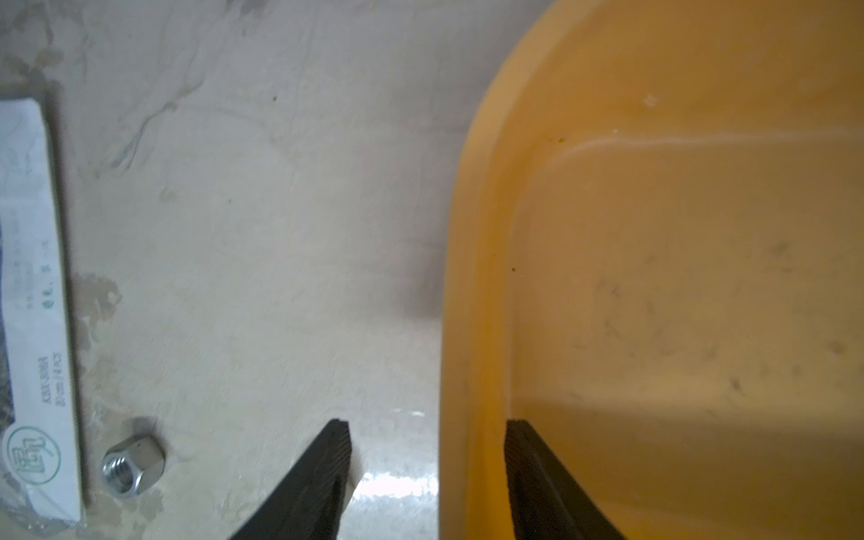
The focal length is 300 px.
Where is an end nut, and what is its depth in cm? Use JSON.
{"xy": [133, 464], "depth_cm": 15.0}
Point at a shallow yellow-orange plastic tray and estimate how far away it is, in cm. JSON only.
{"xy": [655, 295], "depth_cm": 11.3}
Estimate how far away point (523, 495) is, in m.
0.080
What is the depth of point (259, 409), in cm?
14.8
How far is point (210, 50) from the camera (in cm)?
14.1
